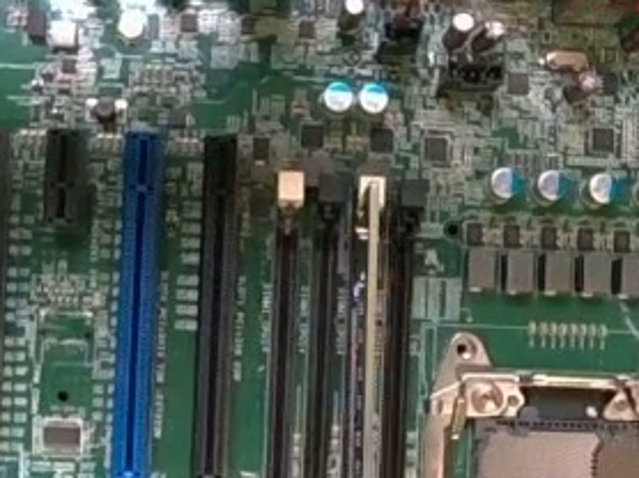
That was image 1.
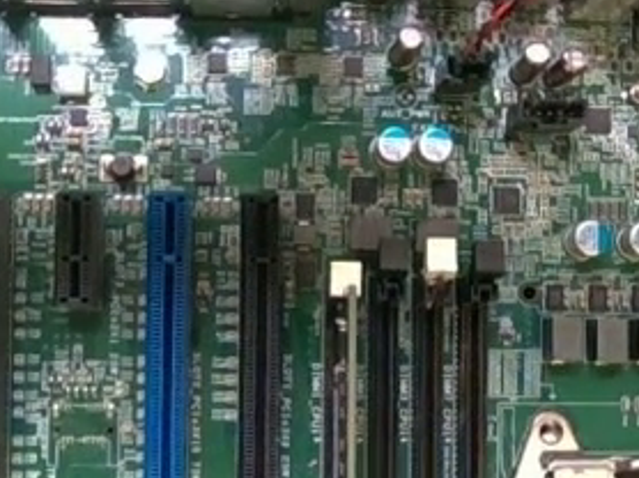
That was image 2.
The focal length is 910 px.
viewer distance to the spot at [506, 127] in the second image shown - 8.5 in
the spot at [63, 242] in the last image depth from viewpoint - 7.7 in
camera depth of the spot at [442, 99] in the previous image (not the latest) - 9.9 in
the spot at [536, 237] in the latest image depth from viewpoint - 8.4 in
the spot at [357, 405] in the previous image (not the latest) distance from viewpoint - 9.4 in
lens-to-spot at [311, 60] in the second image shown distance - 8.5 in
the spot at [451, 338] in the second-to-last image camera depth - 9.6 in
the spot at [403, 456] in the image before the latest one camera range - 9.4 in
